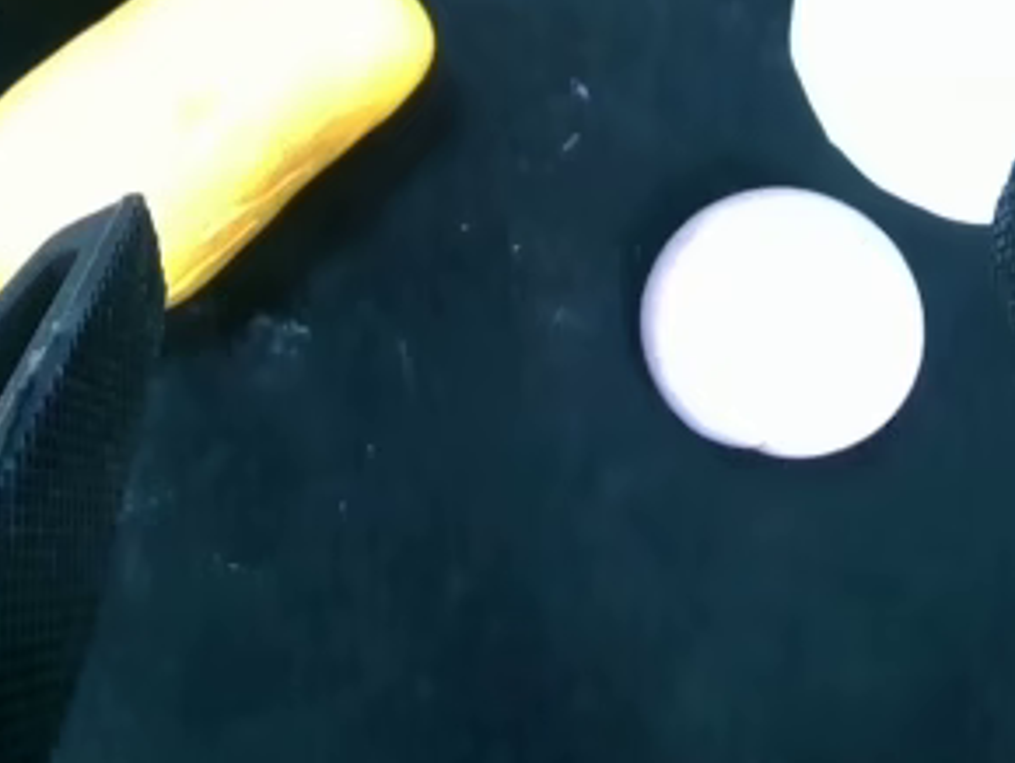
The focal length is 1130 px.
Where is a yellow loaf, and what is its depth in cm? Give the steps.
Position in the image: (239, 71)
Edges: (89, 31), (263, 222)
Size in the image = √((263 - 89)² + (222 - 31)²) = 258 px
Physical size ≈ 5.5 cm
Distance from the camera = focal length · physical size / size in the image = 1130 · 5.5 / 258 = 24.1 cm
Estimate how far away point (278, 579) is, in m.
0.261
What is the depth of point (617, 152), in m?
0.311
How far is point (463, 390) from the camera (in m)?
0.284
